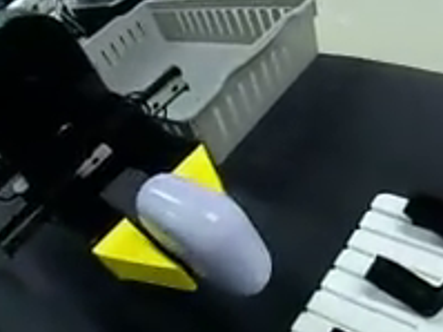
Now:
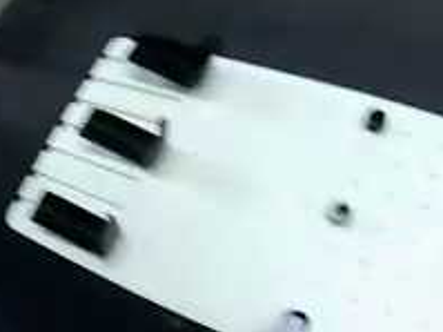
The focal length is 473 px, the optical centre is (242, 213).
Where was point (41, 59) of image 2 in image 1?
[291, 199]
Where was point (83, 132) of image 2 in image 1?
[368, 279]
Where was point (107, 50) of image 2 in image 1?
[377, 204]
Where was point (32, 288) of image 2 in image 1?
out of view
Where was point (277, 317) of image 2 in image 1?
out of view
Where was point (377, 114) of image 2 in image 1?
out of view
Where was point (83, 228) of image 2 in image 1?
out of view
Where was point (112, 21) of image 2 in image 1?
[368, 174]
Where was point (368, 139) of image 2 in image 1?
out of view
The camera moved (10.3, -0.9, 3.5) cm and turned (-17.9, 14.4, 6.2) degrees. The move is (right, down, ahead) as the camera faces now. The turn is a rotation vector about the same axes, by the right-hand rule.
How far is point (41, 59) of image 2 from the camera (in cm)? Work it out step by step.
Match in image 1: (291, 199)
Lens distortion: too large to triangulate
Depth by eye ≈ 34.6 cm
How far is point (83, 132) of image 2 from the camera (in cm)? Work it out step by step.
Match in image 1: (368, 279)
Lens distortion: too large to triangulate
Depth by eye ≈ 27.4 cm
